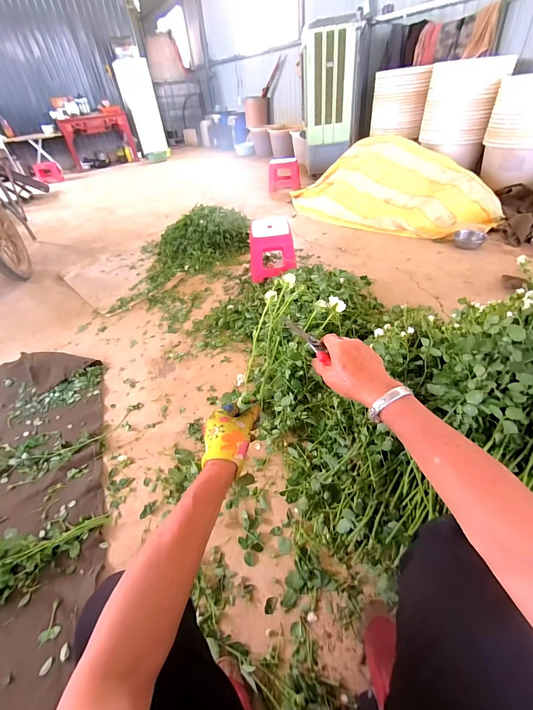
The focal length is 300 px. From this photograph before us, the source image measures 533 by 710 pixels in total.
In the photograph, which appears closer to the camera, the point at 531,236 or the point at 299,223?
the point at 531,236

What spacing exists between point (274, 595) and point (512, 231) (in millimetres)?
2194

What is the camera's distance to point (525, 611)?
0.888 feet

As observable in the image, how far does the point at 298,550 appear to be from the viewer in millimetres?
722

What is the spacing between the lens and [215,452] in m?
0.42

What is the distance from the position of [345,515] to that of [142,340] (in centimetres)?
112.7

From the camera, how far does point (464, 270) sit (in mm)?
1627

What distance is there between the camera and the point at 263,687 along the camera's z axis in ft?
1.80

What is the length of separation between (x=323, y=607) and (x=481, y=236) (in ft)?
6.53

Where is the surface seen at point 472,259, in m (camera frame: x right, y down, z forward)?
(1.169, -0.545, 1.723)

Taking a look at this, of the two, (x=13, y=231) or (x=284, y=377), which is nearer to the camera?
(x=284, y=377)

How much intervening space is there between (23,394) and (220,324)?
32.78 inches

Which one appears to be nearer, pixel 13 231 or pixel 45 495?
pixel 45 495

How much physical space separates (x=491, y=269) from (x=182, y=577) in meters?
1.93

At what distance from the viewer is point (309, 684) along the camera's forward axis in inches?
21.38

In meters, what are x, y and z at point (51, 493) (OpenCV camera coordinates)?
(-0.622, 0.400, 0.875)

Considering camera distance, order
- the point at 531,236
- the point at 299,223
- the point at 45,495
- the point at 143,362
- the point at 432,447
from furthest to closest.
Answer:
the point at 299,223 > the point at 531,236 > the point at 143,362 > the point at 45,495 > the point at 432,447

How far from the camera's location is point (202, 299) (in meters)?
1.65

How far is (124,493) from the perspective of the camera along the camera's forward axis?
0.87 metres

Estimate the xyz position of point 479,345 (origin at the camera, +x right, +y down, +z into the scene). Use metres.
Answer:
(0.496, -0.022, 0.707)

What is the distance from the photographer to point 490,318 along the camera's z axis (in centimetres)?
71.4

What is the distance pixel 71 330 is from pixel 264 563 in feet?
4.69

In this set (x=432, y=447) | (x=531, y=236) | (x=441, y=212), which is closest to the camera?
(x=432, y=447)
